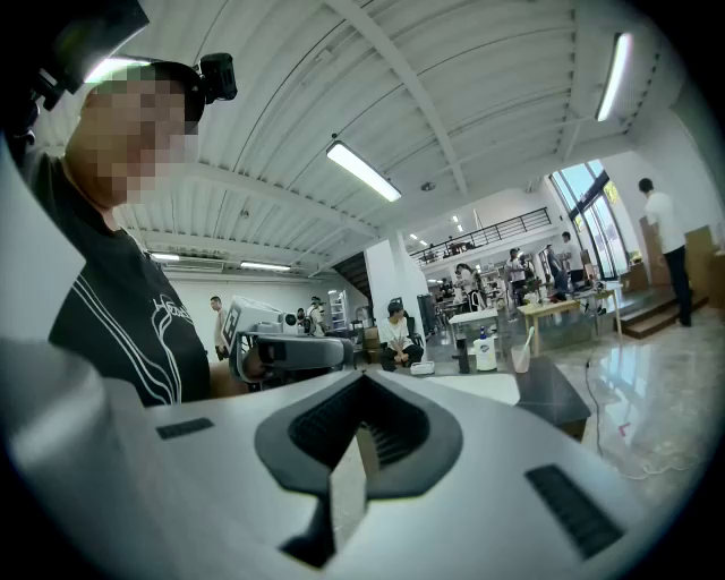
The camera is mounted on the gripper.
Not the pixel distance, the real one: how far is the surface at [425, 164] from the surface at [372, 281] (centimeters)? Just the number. 245
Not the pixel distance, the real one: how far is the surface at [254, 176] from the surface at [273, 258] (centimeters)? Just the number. 235
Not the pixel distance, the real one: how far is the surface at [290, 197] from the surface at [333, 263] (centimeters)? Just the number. 226
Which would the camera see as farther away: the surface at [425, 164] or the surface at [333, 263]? surface at [333, 263]
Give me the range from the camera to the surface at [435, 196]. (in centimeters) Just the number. 252
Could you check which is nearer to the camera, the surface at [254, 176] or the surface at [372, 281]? surface at [254, 176]
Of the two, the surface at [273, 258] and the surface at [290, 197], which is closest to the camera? surface at [290, 197]
